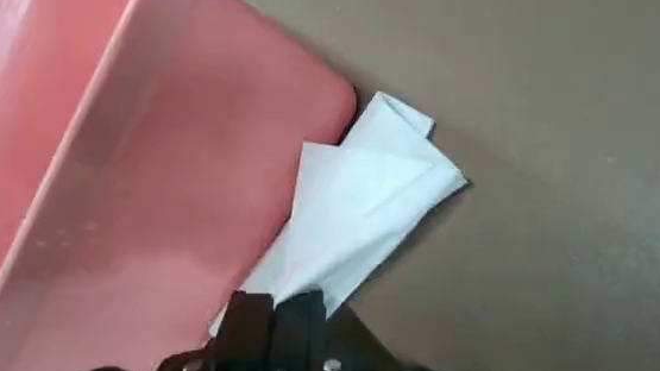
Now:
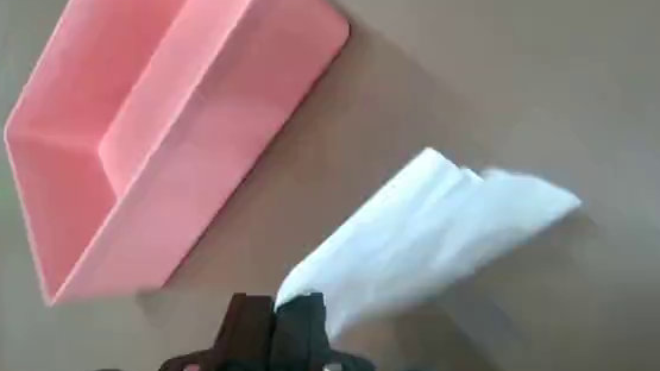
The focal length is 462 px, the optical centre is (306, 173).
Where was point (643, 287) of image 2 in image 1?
out of view
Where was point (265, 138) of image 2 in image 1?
[220, 302]
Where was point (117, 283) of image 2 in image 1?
out of view
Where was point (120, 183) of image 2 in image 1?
hidden
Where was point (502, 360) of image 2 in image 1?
out of view
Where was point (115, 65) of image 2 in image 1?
[41, 177]
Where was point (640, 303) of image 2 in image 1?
out of view
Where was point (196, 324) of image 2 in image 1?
out of view
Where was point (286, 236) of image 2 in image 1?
out of view
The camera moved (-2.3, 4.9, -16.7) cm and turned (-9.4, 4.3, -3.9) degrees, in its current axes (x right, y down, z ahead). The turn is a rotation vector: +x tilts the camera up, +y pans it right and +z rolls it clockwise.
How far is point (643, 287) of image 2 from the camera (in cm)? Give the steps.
Match in image 1: out of view, so can't triangulate
Depth ≈ 21.9 cm
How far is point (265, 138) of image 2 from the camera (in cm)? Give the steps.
Match in image 1: (220, 302)
Lens distortion: small
Corrected for the turn = (220, 302) rotated by (9.4, -4.3, 3.9) degrees = (181, 218)
Parallax in x = 181 - 265 = -84 px
Pixels from centre = 181 - 306 = -125 px
Depth = (focal length × move right - pixels from centre × move ahead) / parallax = (462 × (-2.3) - (-125) × (-16.7)) / (-84) = (-1062.6 - 2087.5) / (-84) = -3150.1 / (-84) = 37.5 cm
